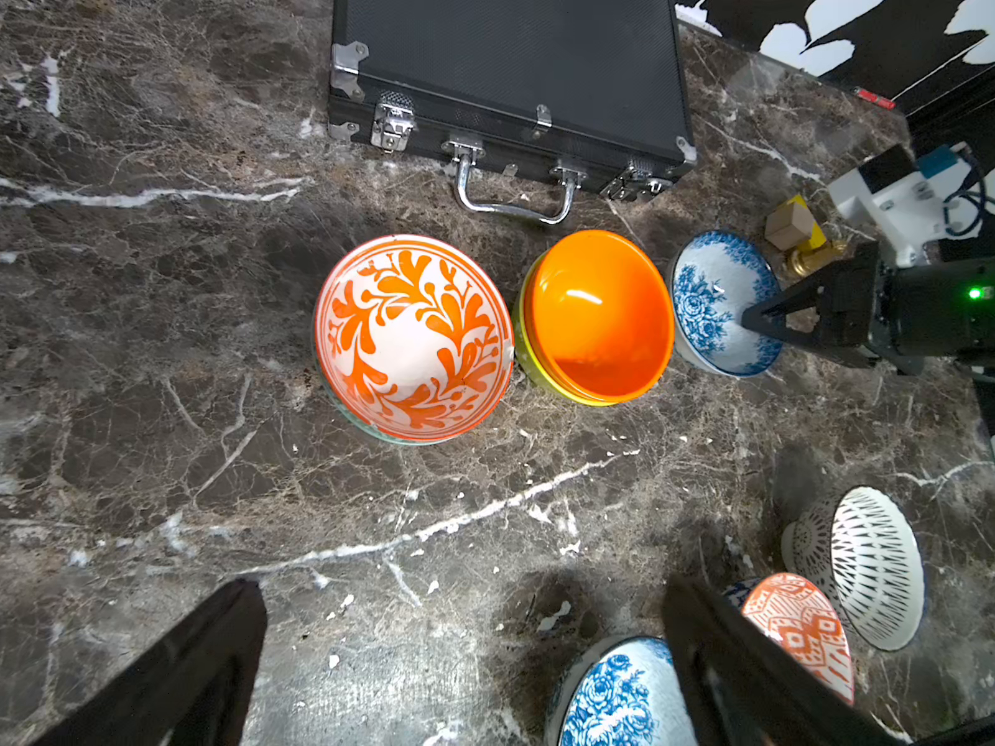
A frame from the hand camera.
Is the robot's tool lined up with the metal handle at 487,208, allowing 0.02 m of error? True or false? false
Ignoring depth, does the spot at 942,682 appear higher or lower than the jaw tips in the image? lower
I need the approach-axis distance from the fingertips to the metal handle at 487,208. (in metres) 0.290
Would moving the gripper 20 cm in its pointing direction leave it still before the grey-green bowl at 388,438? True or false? false
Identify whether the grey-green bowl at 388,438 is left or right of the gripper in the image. left
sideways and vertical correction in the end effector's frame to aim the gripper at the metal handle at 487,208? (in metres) right 0.019, then up 0.039
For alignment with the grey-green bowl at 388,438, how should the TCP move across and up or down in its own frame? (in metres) left 0.039, then down 0.043
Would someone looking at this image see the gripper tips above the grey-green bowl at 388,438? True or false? false
